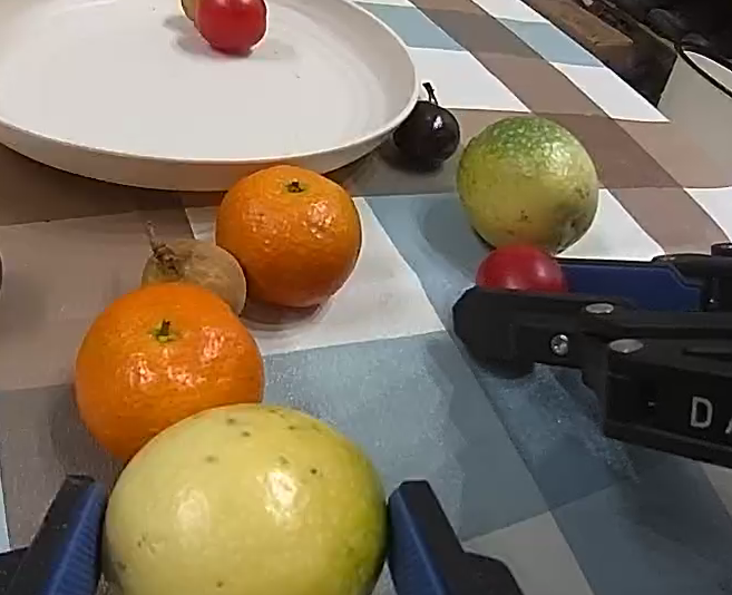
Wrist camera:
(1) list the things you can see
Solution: A plate, two orange citrus fruits, two yellow-green fruits, small red round fruits, a dark cherry-like fruit, a small brown fruit, black and blue grippers and a checked tablecloth.
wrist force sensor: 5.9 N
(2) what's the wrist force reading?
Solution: 5.9 N
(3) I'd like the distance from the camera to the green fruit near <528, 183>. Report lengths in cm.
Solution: 24.8
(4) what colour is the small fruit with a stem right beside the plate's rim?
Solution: very dark, nearly black
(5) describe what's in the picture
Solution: Assorted fruit sits around a pale plate on a checked cloth, with one gripper around a yellow fruit and another at a small red one.
